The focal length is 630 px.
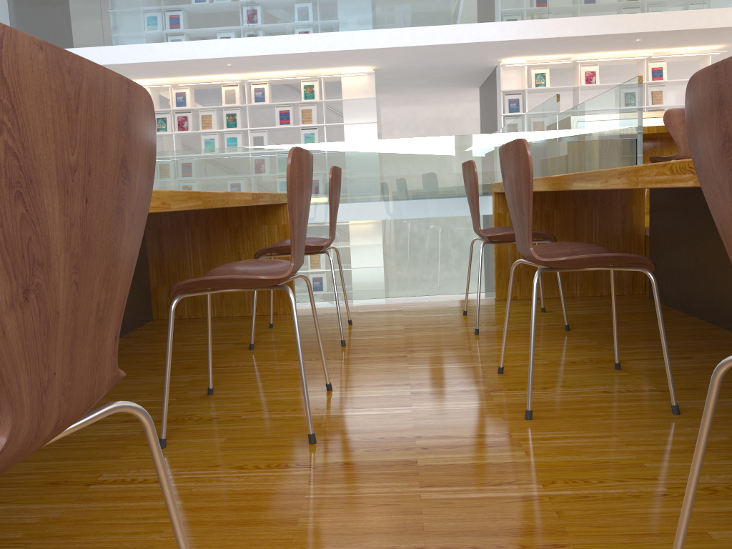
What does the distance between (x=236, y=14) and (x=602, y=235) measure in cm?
610

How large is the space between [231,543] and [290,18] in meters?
7.60

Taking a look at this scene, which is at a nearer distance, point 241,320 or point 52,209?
point 52,209

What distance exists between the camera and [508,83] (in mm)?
9084

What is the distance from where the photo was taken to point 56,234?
483 mm

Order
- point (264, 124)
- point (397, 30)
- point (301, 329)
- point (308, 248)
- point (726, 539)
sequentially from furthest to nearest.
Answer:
point (264, 124) > point (397, 30) > point (301, 329) > point (308, 248) > point (726, 539)

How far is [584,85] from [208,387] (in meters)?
8.17

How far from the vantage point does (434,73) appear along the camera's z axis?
9476 millimetres

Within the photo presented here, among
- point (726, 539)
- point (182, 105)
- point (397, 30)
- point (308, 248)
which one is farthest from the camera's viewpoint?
point (182, 105)

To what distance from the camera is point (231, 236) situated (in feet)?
10.3

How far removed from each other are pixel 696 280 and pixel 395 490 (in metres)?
1.95

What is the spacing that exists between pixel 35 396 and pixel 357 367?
1.67 m

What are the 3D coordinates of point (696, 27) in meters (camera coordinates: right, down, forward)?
(3.89, -2.91, 7.46)

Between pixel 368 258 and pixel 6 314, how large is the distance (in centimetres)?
287

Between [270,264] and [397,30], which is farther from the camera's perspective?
[397,30]

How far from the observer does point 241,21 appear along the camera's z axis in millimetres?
7769

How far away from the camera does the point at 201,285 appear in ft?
4.93

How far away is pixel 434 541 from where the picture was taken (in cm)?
105

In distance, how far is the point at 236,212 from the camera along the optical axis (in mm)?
3134

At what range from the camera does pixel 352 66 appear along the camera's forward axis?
866 cm

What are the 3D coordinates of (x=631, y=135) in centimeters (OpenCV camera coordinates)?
(141, -74, 336)

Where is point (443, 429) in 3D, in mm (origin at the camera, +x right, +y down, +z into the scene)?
(188, 376, 1539)

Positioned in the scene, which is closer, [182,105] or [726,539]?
[726,539]
